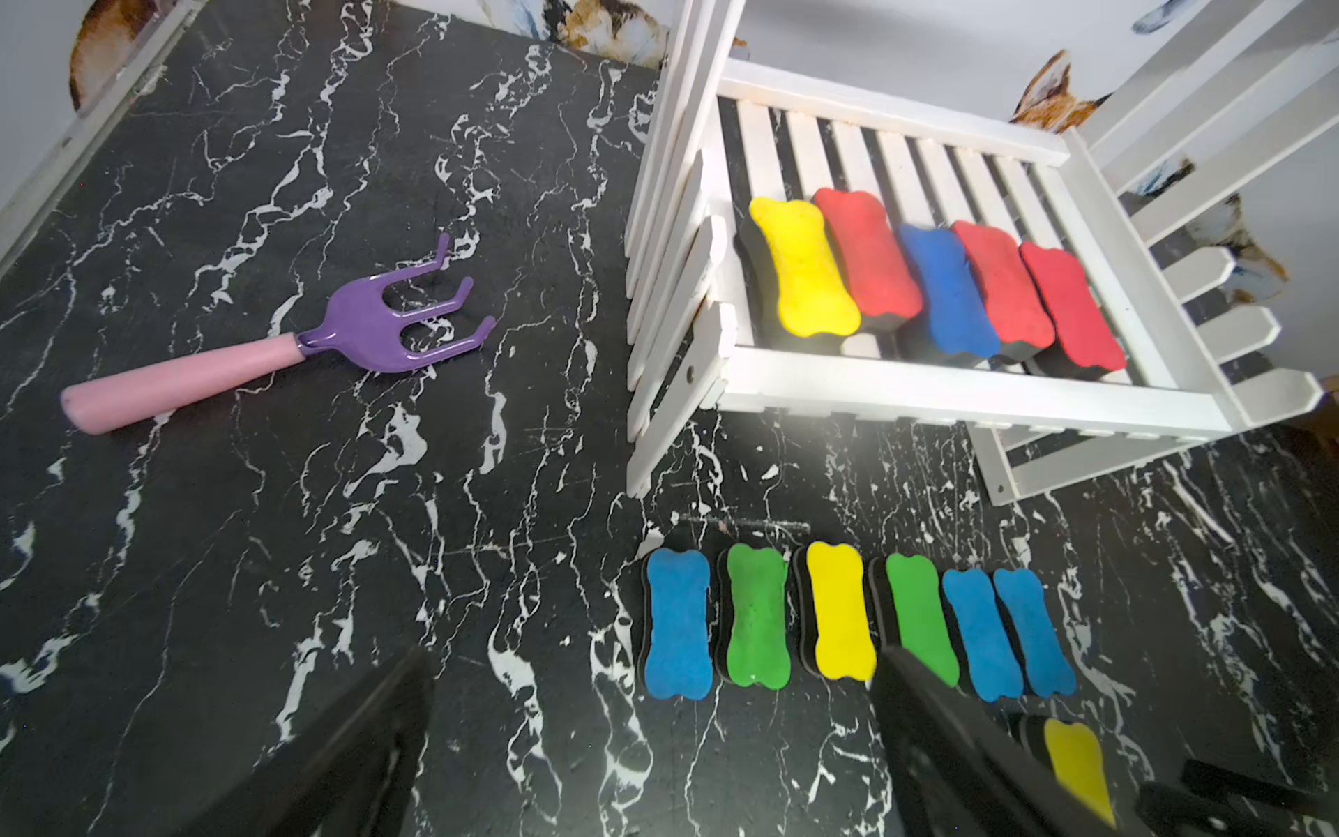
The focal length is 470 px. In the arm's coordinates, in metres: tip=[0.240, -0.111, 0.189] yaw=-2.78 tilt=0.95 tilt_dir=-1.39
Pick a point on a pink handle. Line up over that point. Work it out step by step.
Pink handle: pixel (109, 402)
Spot straight below the gripper: (575, 662)
Gap right in the image: about -0.248 m
Gap up in the image: about 0.113 m
Image right, in the arm's axes = (cos(yaw), sin(yaw)) = (cos(-2.78), sin(-2.78)) = (-0.935, -0.354)
Image up, in the arm's axes = (-sin(yaw), cos(yaw)) = (0.354, -0.935)
Move = gap right * image right + gap up * image up = -0.248 * (-0.935, -0.354) + 0.113 * (0.354, -0.935) = (0.272, -0.018) m
Goal = tip + move = (0.240, -0.111) + (0.272, -0.018) = (0.512, -0.129) m
Distance to move = sqrt(0.272^2 + (-0.018)^2) = 0.273 m
Lined up already (within 0.02 m)? 0.273 >= 0.02, so no
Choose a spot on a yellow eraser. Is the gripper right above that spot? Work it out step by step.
Yellow eraser: pixel (816, 306)
Spot straight below the gripper: (575, 662)
Gap right in the image: about 0.075 m
Gap up in the image: about 0.122 m
Image right, in the arm's axes = (cos(yaw), sin(yaw)) = (cos(-2.78), sin(-2.78)) = (-0.935, -0.354)
Image up, in the arm's axes = (-sin(yaw), cos(yaw)) = (0.354, -0.935)
Move = gap right * image right + gap up * image up = 0.075 * (-0.935, -0.354) + 0.122 * (0.354, -0.935) = (-0.027, -0.141) m
Goal = tip + move = (0.240, -0.111) + (-0.027, -0.141) = (0.213, -0.252) m
Distance to move = sqrt((-0.027)^2 + (-0.141)^2) = 0.144 m
Lined up (within 0.02 m)? 0.144 >= 0.02, so no
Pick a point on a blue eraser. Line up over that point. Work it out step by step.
Blue eraser: pixel (1020, 591)
Spot straight below the gripper: (575, 662)
Gap right in the image: about 0.291 m
Gap up in the image: about 0.037 m
Image right, in the arm's axes = (cos(yaw), sin(yaw)) = (cos(-2.78), sin(-2.78)) = (-0.935, -0.354)
Image up, in the arm's axes = (-sin(yaw), cos(yaw)) = (0.354, -0.935)
Move = gap right * image right + gap up * image up = 0.291 * (-0.935, -0.354) + 0.037 * (0.354, -0.935) = (-0.259, -0.138) m
Goal = tip + move = (0.240, -0.111) + (-0.259, -0.138) = (-0.019, -0.249) m
Distance to move = sqrt((-0.259)^2 + (-0.138)^2) = 0.293 m
Lined up already (within 0.02 m)? 0.293 >= 0.02, so no
